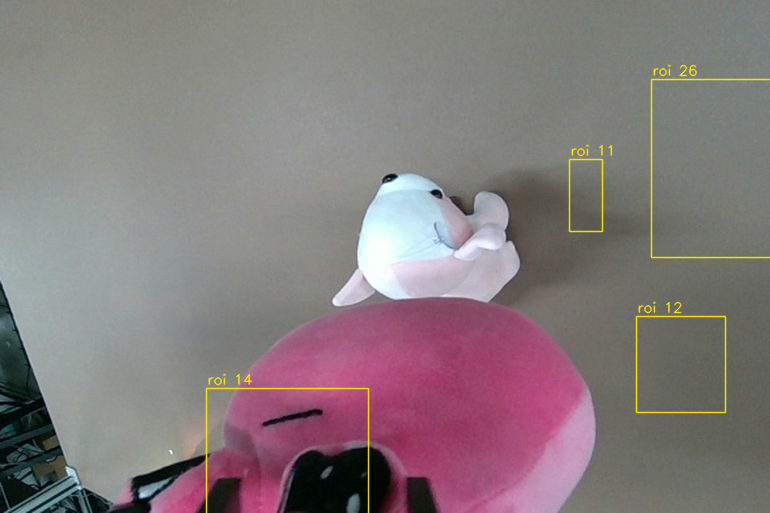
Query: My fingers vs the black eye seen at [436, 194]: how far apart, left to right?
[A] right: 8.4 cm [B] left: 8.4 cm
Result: A
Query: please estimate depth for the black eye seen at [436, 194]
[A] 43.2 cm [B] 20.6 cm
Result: A
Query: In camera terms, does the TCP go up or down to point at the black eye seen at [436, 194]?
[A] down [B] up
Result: B
